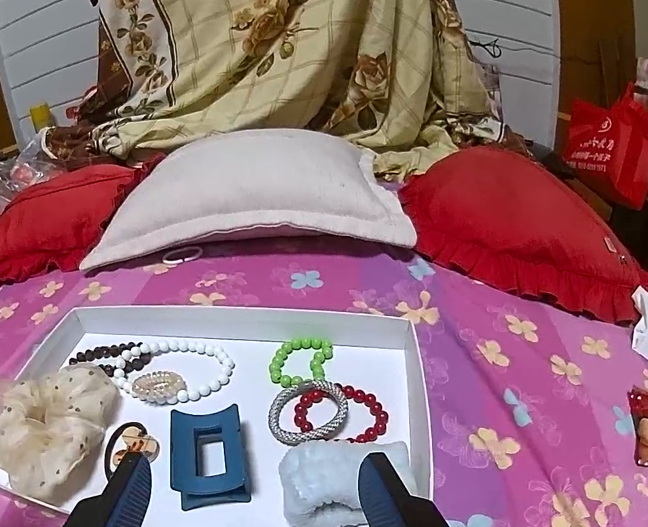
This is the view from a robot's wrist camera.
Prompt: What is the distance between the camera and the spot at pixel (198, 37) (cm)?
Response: 89.5 cm

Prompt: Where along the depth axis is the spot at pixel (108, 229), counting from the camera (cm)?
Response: 48.5 cm

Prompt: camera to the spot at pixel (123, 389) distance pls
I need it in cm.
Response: 29.6 cm

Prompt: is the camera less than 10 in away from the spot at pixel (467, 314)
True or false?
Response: False

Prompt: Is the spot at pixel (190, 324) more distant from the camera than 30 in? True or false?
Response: False

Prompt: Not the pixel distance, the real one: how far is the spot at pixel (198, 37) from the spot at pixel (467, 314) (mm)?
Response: 925 mm

